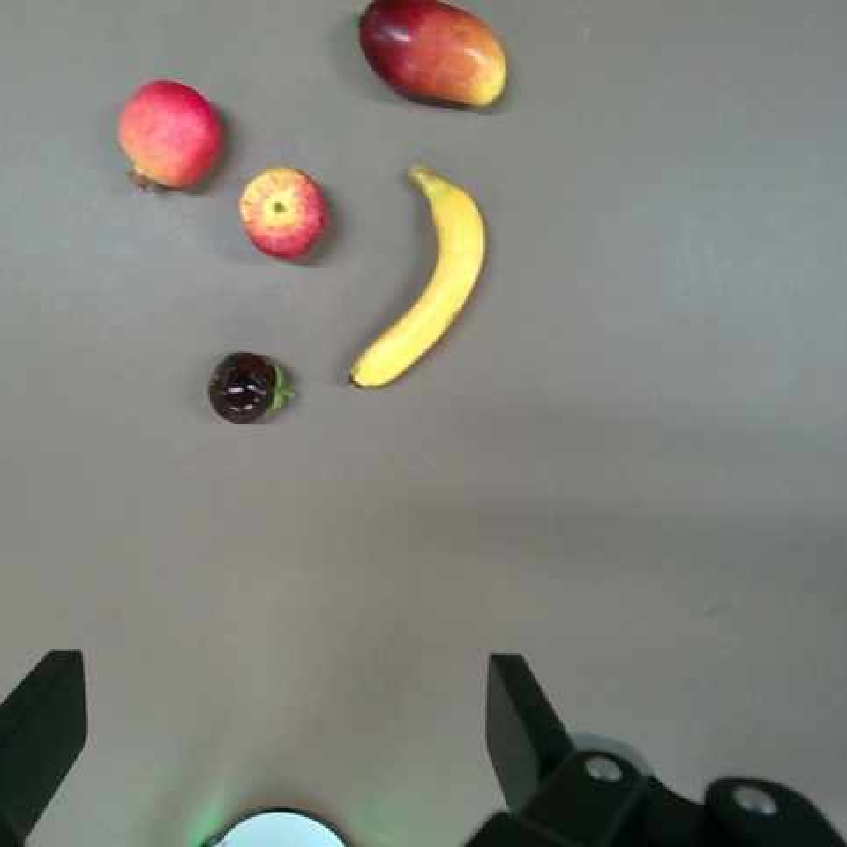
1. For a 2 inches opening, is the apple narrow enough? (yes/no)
No.
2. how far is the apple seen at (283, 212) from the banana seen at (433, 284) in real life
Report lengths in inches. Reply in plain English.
Just about 5.3 inches.
